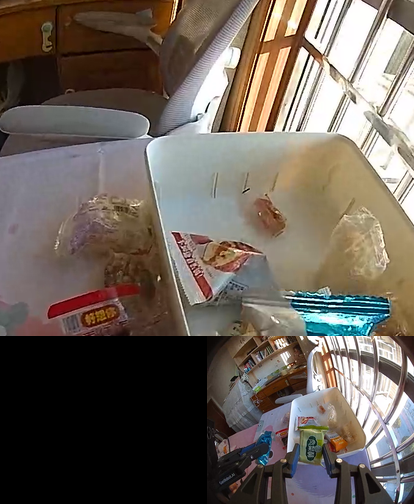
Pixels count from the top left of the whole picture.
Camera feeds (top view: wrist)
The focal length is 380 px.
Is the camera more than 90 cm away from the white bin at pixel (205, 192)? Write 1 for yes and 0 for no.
0

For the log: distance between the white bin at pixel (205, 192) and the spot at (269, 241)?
About 9.6 cm, straight-line.

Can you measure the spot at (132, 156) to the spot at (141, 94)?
Estimated: 56.7 cm.

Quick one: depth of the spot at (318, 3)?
Estimated at 77.7 cm.

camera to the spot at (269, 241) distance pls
Somewhere near 40.9 cm.

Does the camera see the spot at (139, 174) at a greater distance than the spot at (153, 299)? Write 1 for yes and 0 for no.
1

